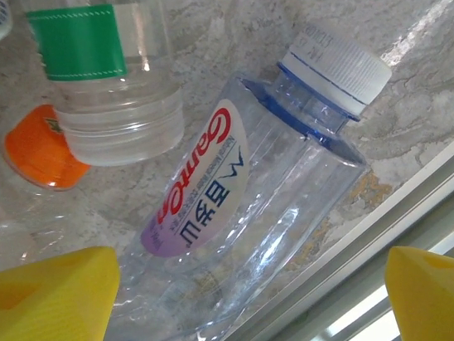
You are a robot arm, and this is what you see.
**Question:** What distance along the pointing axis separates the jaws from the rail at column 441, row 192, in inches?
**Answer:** 2.6

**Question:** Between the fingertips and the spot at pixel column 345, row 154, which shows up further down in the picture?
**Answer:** the fingertips

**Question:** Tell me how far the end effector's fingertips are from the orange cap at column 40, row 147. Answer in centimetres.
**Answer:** 8.6

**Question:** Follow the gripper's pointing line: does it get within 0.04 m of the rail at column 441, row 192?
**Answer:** no

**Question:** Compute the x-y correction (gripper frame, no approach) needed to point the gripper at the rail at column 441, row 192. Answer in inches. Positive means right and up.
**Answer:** 3.8, -0.8

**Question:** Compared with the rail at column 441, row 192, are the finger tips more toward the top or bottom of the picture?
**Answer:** bottom

